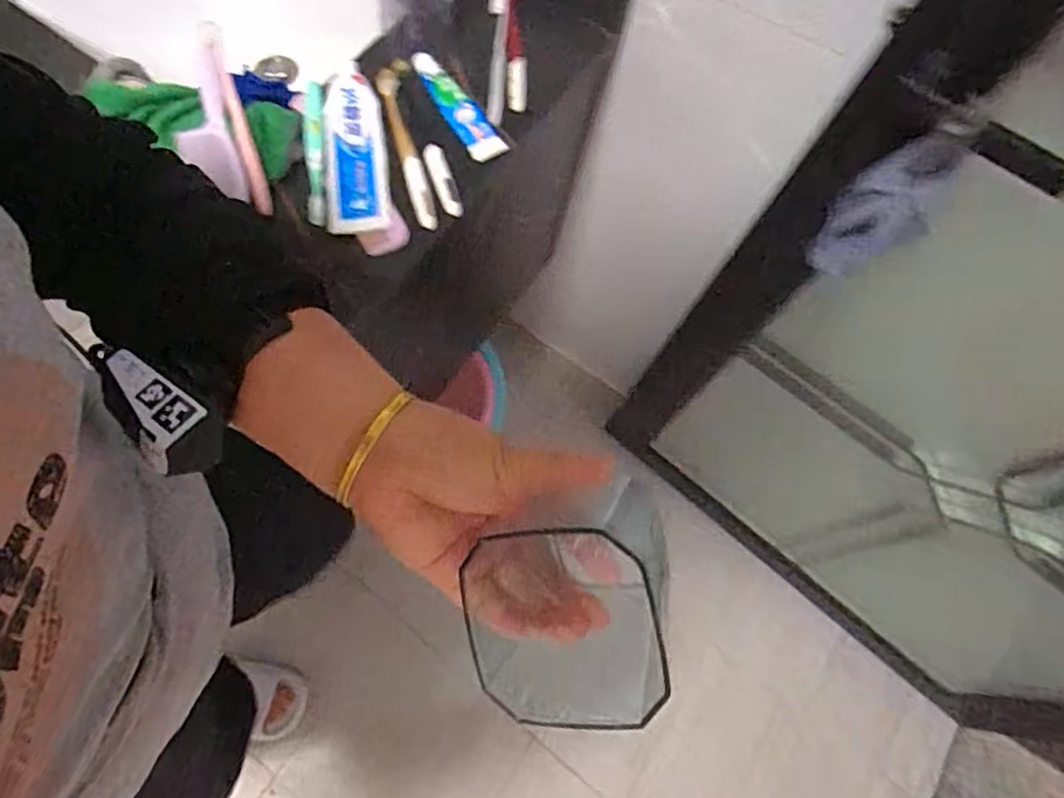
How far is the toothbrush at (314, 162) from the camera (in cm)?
63.4
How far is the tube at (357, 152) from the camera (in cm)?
62.1
